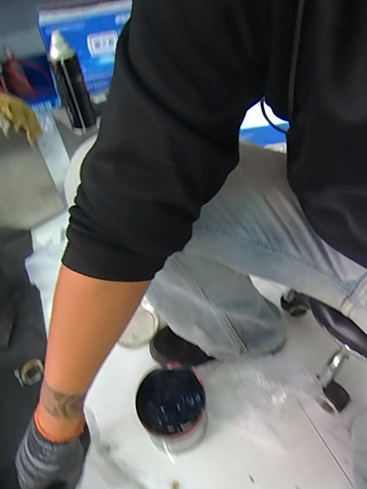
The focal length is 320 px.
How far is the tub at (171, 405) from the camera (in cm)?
58.0
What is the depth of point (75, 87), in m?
0.686
